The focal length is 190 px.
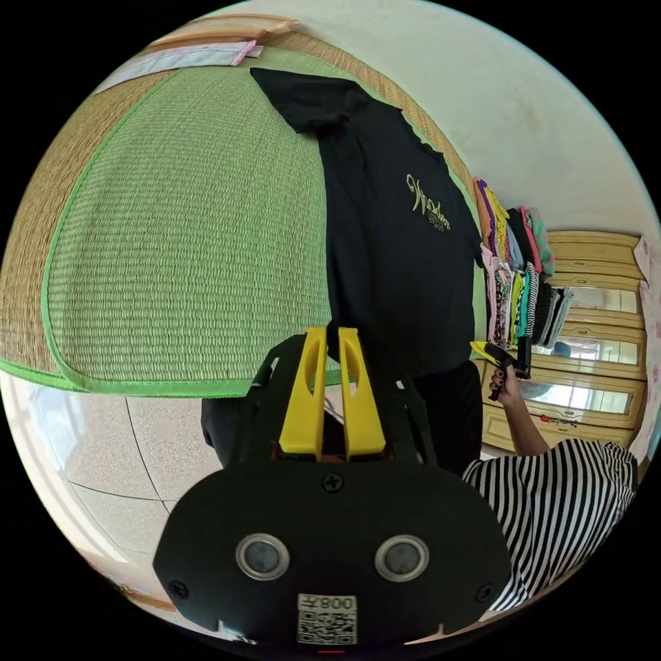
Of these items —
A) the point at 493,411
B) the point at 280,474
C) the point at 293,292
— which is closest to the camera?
the point at 280,474

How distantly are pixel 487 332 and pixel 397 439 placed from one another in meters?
0.97

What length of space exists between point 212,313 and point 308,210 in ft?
0.50

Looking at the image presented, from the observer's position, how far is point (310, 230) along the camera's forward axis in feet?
0.64

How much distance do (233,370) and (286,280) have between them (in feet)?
0.32

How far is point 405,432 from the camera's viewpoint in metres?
0.07

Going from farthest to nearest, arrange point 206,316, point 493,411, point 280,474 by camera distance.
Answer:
point 493,411
point 206,316
point 280,474

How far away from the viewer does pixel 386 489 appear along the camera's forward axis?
0.04m

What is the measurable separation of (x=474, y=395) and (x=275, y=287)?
647mm

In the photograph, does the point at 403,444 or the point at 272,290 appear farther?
the point at 272,290

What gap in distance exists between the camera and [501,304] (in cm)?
68.2

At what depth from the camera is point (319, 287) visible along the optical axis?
0.20 m

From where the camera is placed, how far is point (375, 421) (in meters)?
0.07

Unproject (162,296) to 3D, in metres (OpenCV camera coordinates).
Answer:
(-0.139, -0.033, 0.119)

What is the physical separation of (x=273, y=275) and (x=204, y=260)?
0.07 meters

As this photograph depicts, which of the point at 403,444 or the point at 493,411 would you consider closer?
the point at 403,444

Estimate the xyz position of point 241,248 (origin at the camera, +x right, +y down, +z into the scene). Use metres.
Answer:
(-0.084, -0.081, 0.156)

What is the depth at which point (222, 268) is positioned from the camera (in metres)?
0.15

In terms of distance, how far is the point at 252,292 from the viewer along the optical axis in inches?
6.50

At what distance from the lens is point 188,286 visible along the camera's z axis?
0.13 metres

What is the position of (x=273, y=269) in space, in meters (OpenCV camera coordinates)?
(-0.057, -0.065, 0.175)

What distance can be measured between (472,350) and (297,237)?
652 millimetres
